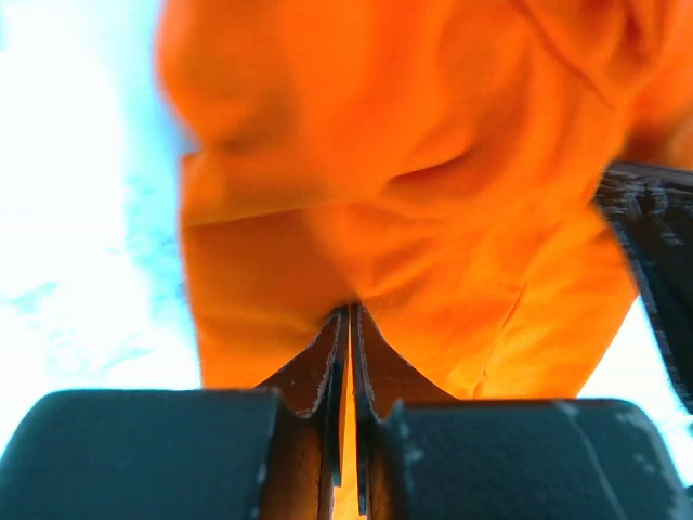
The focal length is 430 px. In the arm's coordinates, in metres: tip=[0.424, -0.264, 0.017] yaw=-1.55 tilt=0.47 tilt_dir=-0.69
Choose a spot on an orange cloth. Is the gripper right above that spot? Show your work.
Orange cloth: pixel (403, 156)
Spot straight below the gripper: (347, 314)
Offset right in the picture ≈ 0.015 m
Offset up in the picture ≈ 0.056 m
Picture right, in the arm's axes = (cos(yaw), sin(yaw)) = (cos(-1.55), sin(-1.55)) = (0.021, -1.000)
Picture up, in the arm's axes = (-sin(yaw), cos(yaw)) = (1.000, 0.021)
Move = offset right × picture right + offset up × picture up = 0.015 × (0.021, -1.000) + 0.056 × (1.000, 0.021) = (0.056, -0.014) m
Target = tip + move = (0.424, -0.264) + (0.056, -0.014) = (0.480, -0.278) m
Distance to move = √(0.056² + (-0.014)²) = 0.058 m
Lined up (within 0.02 m)? 0.058 ≥ 0.02, so no
